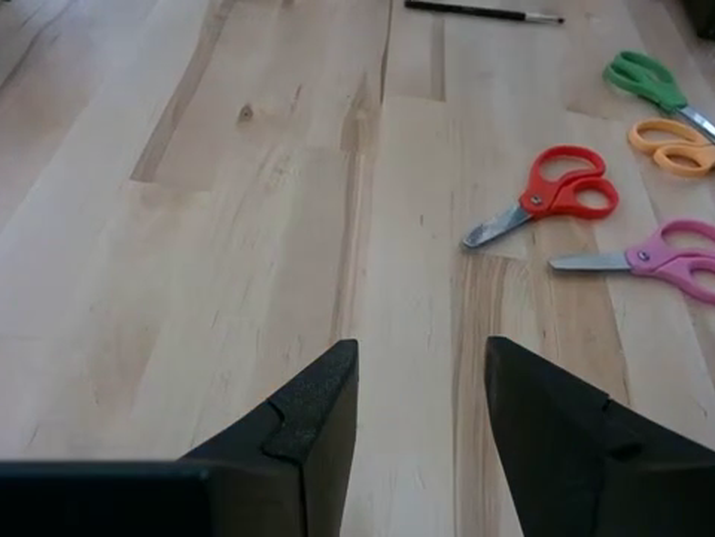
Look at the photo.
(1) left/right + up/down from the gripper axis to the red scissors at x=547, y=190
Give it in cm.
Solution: 8.8 centimeters right, 0.5 centimeters up.
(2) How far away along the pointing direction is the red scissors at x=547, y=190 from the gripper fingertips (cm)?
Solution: 18.6 centimeters.
